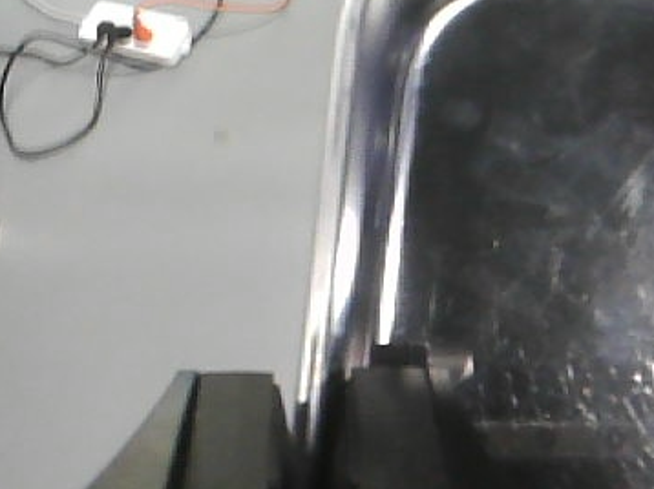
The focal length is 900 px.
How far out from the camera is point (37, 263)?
4.637 ft

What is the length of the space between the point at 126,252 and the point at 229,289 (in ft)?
0.577

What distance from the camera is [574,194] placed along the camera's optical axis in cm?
16.3

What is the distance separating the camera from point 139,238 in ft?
4.665

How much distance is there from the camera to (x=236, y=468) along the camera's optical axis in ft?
0.334

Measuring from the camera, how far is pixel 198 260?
1395 millimetres

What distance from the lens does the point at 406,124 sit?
17.3cm

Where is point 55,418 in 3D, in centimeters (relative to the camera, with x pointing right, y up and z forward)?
(-37.4, -23.9, 126.2)

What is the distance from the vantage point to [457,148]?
169mm

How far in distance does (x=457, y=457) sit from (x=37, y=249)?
141.4 centimetres

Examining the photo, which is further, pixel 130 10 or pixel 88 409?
pixel 130 10

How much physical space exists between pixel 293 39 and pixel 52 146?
0.485 meters

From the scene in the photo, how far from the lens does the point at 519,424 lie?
157mm

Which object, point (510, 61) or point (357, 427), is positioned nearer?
point (357, 427)

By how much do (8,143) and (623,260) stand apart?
60.75 inches

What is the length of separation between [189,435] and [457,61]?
0.328 feet

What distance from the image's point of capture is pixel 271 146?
1.530 metres

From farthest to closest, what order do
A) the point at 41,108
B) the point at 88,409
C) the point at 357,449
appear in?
the point at 41,108
the point at 88,409
the point at 357,449

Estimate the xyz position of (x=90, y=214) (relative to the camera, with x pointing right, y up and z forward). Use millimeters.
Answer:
(-385, 49, 1462)

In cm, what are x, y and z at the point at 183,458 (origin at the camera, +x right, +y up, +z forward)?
(-1.6, -2.3, 10.2)

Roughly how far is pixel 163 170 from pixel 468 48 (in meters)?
1.369

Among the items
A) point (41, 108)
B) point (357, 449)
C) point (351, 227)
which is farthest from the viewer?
point (41, 108)

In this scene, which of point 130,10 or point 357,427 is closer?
point 357,427
